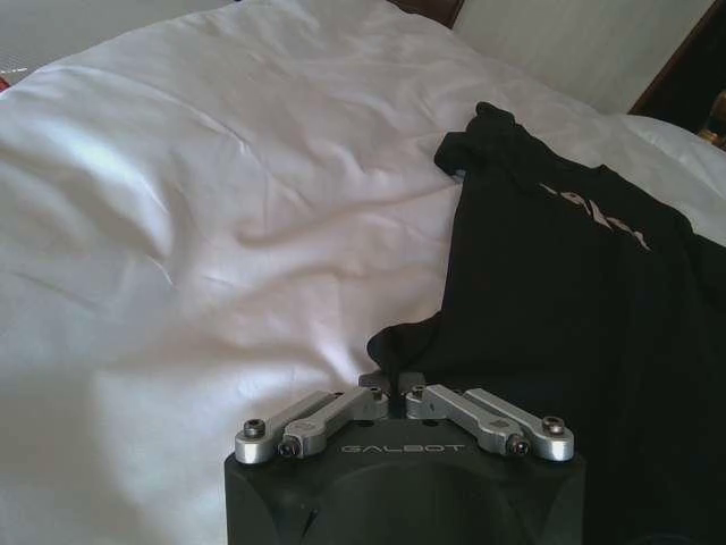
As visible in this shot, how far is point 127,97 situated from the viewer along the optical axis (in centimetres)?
27.9

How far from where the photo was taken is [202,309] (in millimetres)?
238

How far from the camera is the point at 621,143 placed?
1.085 metres

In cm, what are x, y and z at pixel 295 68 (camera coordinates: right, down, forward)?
(-7.9, -24.2, 51.2)

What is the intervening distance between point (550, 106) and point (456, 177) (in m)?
0.790

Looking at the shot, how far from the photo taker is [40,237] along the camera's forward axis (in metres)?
0.194

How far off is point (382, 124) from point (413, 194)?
0.153 metres

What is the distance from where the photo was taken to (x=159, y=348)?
211 mm

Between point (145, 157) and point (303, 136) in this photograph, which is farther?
point (303, 136)

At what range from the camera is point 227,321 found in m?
0.239

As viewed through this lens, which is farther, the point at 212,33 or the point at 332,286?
the point at 212,33

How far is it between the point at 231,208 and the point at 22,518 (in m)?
0.193

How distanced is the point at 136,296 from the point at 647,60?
393.4cm

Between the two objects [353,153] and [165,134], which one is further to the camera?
[353,153]

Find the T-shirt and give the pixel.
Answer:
(567, 294)

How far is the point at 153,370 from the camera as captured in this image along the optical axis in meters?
0.202

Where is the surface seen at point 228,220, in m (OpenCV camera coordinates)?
(-0.086, -0.037, 0.282)

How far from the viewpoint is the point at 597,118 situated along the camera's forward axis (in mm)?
1285
